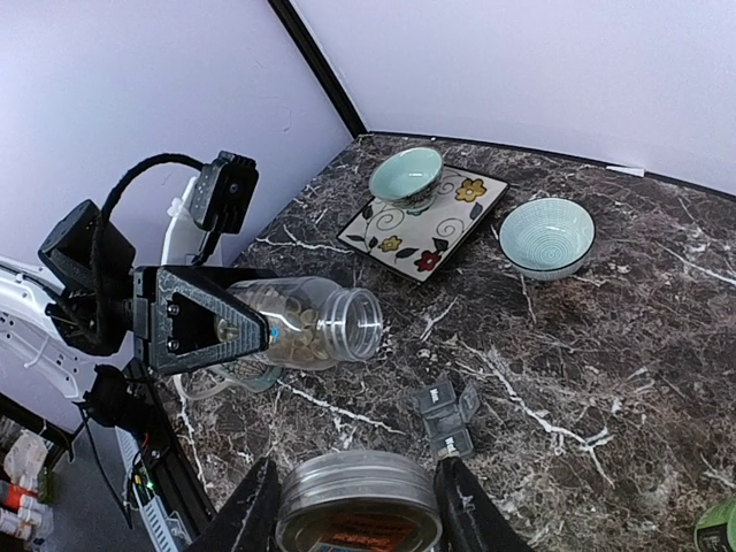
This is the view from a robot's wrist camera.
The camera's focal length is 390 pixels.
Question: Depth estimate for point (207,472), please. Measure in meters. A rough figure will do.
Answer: Around 0.47 meters

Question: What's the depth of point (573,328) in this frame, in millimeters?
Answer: Around 376 millimeters

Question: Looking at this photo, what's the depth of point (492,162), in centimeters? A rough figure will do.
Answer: Around 61 centimeters

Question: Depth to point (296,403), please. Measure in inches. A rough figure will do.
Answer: Around 19 inches

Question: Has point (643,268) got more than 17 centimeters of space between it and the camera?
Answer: Yes

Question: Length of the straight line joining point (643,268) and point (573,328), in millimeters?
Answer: Around 116 millimeters

